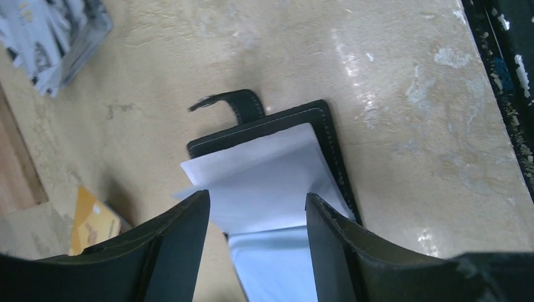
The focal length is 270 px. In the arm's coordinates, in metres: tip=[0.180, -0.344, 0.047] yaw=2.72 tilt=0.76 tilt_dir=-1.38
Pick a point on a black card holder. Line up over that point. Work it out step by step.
Black card holder: at (312, 112)
Spot straight below the gripper: (272, 186)
Error right in the picture ≈ 0.020 m
Error up in the picture ≈ 0.044 m
Picture right, in the arm's axes = (cos(yaw), sin(yaw)) = (cos(2.72), sin(2.72)) = (-0.912, 0.409)
Picture up, in the arm's axes = (-sin(yaw), cos(yaw)) = (-0.409, -0.912)
Move = error right * picture right + error up * picture up = 0.020 * (-0.912, 0.409) + 0.044 * (-0.409, -0.912) = (-0.036, -0.032) m
New position = tip + move = (0.180, -0.344) + (-0.036, -0.032) = (0.144, -0.376) m
Distance to move = sqrt((-0.036)^2 + (-0.032)^2) = 0.048 m
Lined up already (within 0.02 m)? 0.048 >= 0.02, so no
